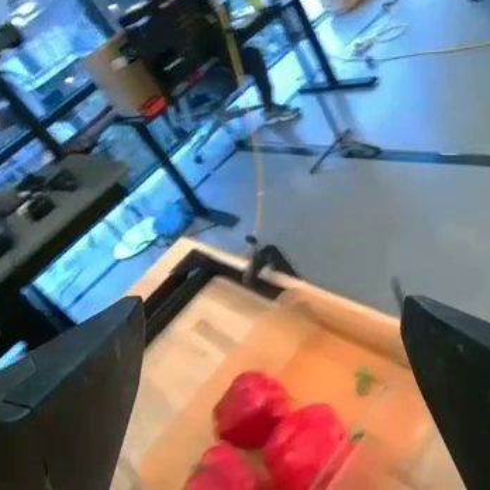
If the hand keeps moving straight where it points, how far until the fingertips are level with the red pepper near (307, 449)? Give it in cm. Roughly 18.9 cm ahead of the tips.
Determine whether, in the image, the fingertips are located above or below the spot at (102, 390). In the image, the fingertips are above the spot at (102, 390).
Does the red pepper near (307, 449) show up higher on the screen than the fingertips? No.
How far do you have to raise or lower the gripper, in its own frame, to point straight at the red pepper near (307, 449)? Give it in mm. It's 233 mm down in the gripper's frame.
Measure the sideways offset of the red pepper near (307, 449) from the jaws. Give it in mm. I'd say 43 mm to the right.
